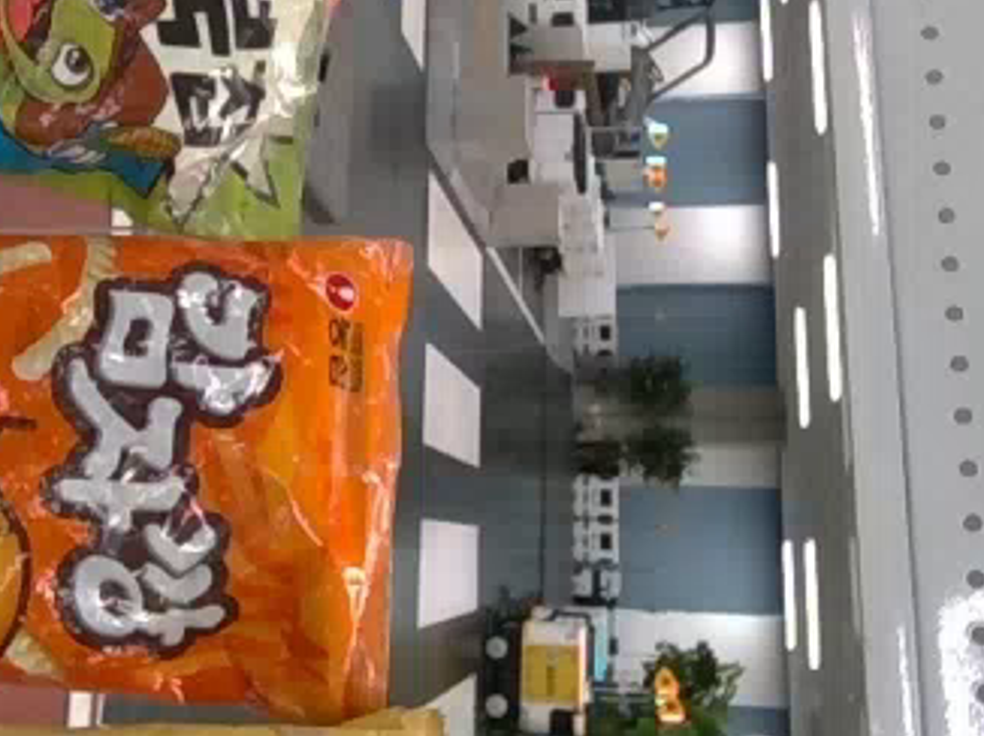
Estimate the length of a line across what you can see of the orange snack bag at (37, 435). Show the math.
True size ≈ 13.4 cm
Endpoints: (8, 674), (62, 237)
Size in pixels = sqrt((62 - 8)^2 + (674 - 237)^2) = 440 px
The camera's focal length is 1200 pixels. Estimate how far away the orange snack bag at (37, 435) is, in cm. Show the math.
Distance = focal length * true size / size in pixels = 1200 * 13.4 / 440 = 36.5 cm
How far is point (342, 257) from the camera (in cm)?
41.2
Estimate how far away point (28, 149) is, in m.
0.390
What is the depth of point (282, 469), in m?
0.372
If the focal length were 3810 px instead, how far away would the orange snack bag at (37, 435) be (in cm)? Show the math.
Distance = focal length * true size / size in pixels = 3810 * 13.4 / 440 = 116.0 cm
